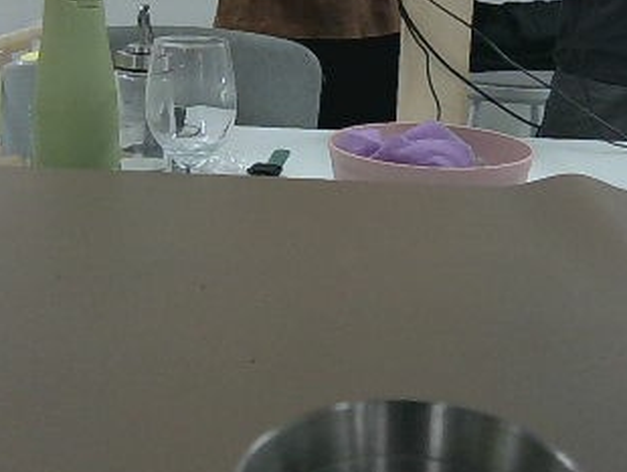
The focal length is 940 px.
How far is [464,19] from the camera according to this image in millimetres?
1265

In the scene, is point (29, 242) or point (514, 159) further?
point (514, 159)

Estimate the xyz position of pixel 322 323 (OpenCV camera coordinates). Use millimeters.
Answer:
(5, 42, 464)

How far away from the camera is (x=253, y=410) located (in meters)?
0.383

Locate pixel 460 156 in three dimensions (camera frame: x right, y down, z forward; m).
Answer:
(0.131, -0.071, 0.834)

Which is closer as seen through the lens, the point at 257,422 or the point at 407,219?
the point at 257,422

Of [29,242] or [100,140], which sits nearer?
[29,242]

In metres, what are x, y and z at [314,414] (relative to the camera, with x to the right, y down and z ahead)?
(0.000, 0.027, 0.145)

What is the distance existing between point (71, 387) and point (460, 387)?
0.162 metres

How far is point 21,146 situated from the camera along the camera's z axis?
2.813ft

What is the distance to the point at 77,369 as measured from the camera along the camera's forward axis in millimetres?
412

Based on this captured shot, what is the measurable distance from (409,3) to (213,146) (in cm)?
55.5

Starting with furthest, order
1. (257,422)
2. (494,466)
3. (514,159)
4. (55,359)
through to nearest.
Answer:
(514,159), (55,359), (257,422), (494,466)

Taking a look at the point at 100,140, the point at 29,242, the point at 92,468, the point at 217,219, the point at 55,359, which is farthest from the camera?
the point at 100,140

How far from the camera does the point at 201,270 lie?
0.528 metres

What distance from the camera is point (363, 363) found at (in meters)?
0.424

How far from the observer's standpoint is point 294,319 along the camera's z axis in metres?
0.468

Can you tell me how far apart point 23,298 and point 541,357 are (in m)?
0.257

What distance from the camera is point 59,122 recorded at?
765mm

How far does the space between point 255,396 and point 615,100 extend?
4.488ft

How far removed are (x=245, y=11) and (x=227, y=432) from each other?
1.372 metres

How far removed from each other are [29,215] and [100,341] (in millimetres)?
203

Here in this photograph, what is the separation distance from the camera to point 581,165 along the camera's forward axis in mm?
1251
